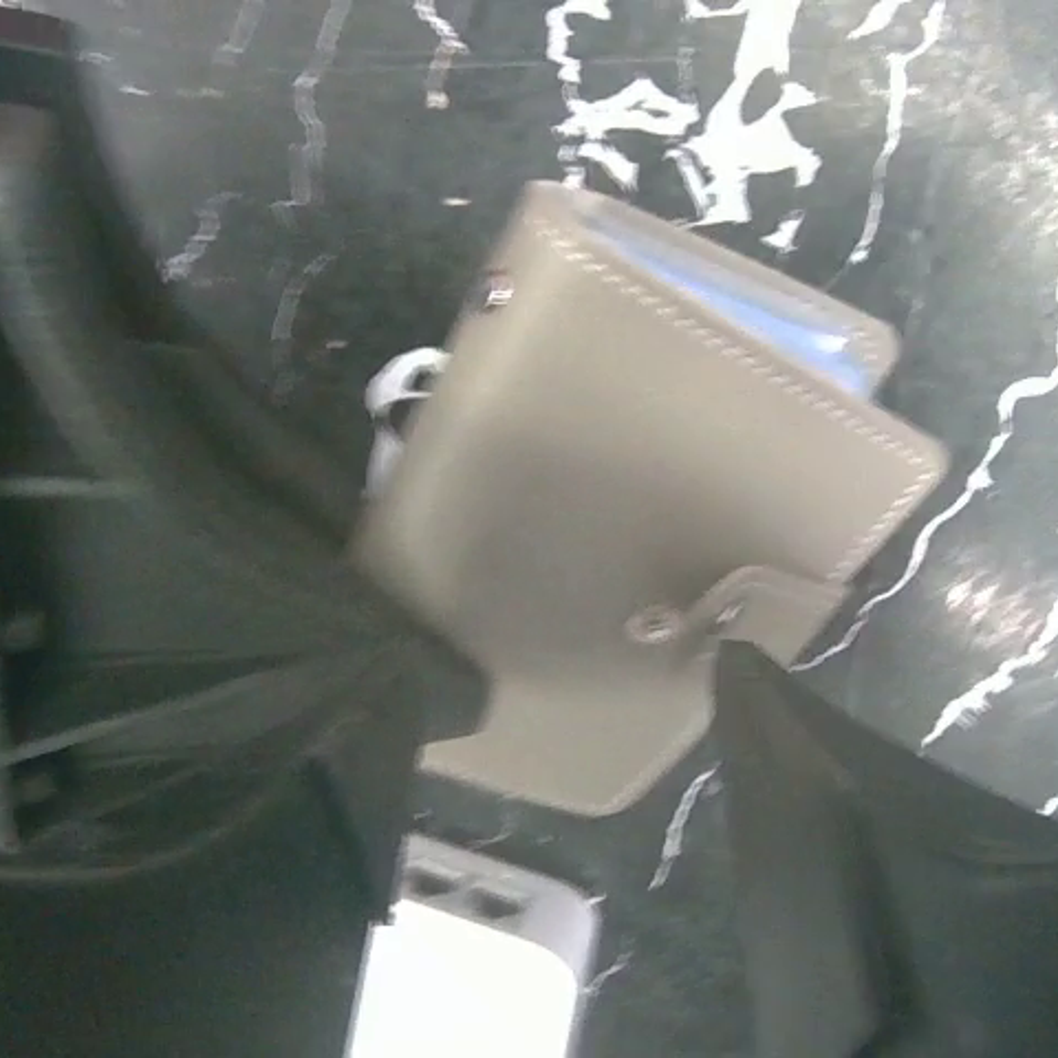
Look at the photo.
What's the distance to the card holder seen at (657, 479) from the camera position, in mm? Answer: 154mm.
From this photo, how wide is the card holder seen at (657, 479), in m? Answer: 0.081m.
